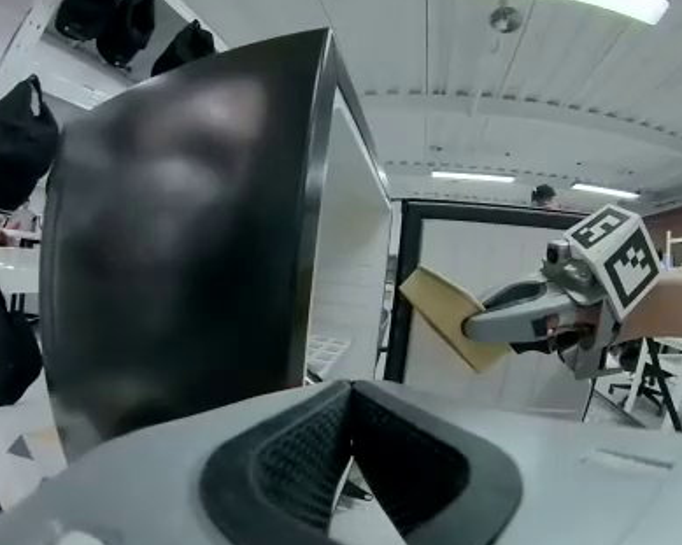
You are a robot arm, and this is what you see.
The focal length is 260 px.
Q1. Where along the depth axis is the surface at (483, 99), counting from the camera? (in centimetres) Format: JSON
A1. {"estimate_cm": 220.3}

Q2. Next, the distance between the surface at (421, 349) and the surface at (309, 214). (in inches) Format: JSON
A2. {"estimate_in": 16.7}

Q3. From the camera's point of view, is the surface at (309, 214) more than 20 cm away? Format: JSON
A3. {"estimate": false}

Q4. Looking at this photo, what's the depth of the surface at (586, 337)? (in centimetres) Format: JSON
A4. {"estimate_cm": 19.8}

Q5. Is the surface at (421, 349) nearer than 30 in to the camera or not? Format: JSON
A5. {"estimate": true}

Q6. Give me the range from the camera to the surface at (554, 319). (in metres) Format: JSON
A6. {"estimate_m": 0.198}

